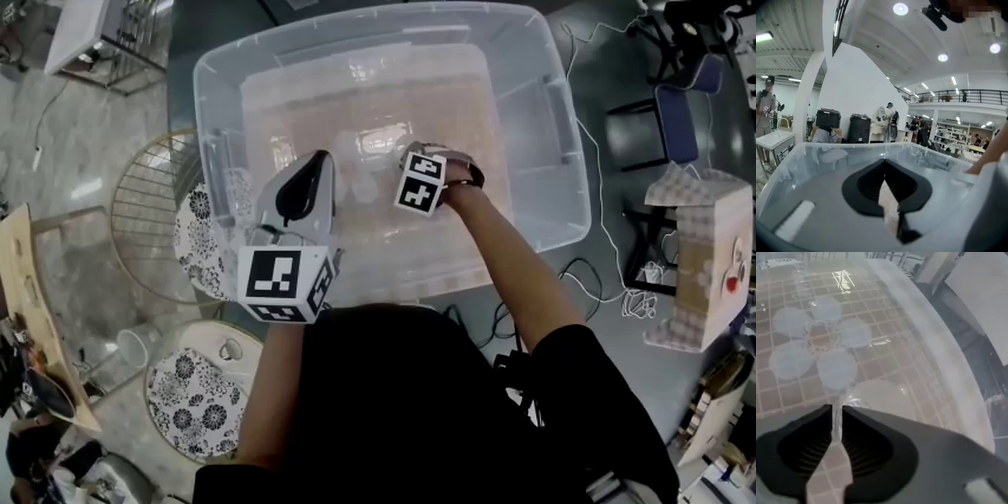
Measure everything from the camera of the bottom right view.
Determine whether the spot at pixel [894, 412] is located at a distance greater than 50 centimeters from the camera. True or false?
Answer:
false
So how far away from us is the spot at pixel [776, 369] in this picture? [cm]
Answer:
The depth is 14 centimeters.
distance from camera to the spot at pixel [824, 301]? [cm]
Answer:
About 19 centimeters from the camera.
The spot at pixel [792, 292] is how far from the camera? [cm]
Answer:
The depth is 17 centimeters.
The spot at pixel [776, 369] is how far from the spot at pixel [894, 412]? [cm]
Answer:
Close to 18 centimeters.
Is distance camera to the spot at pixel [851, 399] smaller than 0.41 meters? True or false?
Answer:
true
